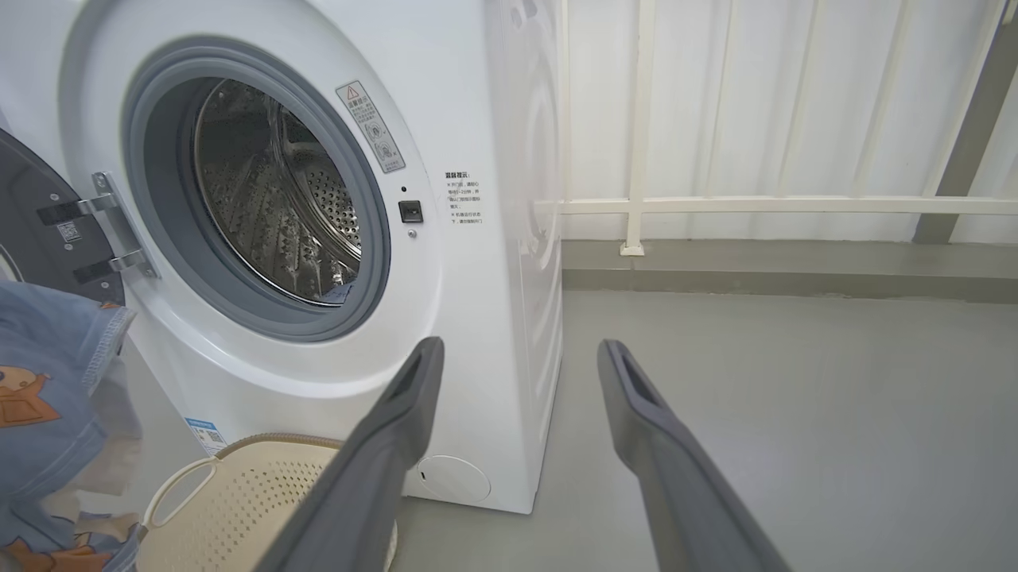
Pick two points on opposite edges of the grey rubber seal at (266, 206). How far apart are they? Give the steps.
Physical span: about 32.3 cm
Edge pixels: (156, 53), (354, 328)
Span in pixels = sqrt((354 - 156)^2 + (328 - 53)^2) = 339 px
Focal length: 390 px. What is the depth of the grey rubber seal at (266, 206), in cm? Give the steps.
Depth = focal length * physical span / span in pixels = 390 * 32.3 / 339 = 37.2 cm
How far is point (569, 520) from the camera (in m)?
0.532
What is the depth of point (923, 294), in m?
0.926
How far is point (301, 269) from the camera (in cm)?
57.0
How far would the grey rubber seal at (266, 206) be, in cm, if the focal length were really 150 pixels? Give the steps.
Depth = focal length * physical span / span in pixels = 150 * 32.3 / 339 = 14.3 cm
